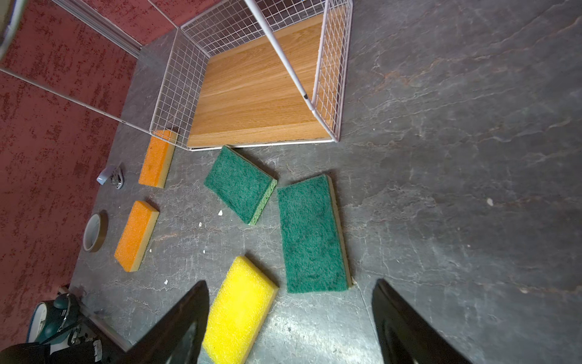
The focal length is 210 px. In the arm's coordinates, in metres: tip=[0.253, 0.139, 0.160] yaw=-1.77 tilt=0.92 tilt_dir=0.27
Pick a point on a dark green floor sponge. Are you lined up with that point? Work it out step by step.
Dark green floor sponge: pixel (311, 233)
Where the gripper would land if lowered vertically: (357, 268)
Offset right in the image ≈ -0.043 m
Offset up in the image ≈ 0.035 m
Image right, in the arm's axes = (cos(yaw), sin(yaw)) = (cos(-1.77), sin(-1.77)) = (-0.198, -0.980)
Image up, in the arm's axes = (-sin(yaw), cos(yaw)) = (0.980, -0.198)
Move = offset right * image right + offset up * image up = -0.043 * (-0.198, -0.980) + 0.035 * (0.980, -0.198) = (0.043, 0.035) m
Goal = tip + move = (0.253, 0.139) + (0.043, 0.035) = (0.296, 0.174) m
Distance to move = sqrt(0.043^2 + 0.035^2) = 0.055 m
Lined up (within 0.02 m)? 0.055 >= 0.02, so no
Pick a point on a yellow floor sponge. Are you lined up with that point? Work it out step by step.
Yellow floor sponge: pixel (239, 308)
Where the gripper would land if lowered vertically: (357, 268)
Offset right in the image ≈ -0.143 m
Offset up in the image ≈ -0.047 m
Image right, in the arm's axes = (cos(yaw), sin(yaw)) = (cos(-1.77), sin(-1.77)) = (-0.198, -0.980)
Image up, in the arm's axes = (-sin(yaw), cos(yaw)) = (0.980, -0.198)
Move = offset right * image right + offset up * image up = -0.143 * (-0.198, -0.980) + (-0.047) * (0.980, -0.198) = (-0.018, 0.149) m
Goal = tip + move = (0.253, 0.139) + (-0.018, 0.149) = (0.235, 0.288) m
Distance to move = sqrt((-0.018)^2 + 0.149^2) = 0.150 m
Lined up (within 0.02 m)? 0.150 >= 0.02, so no
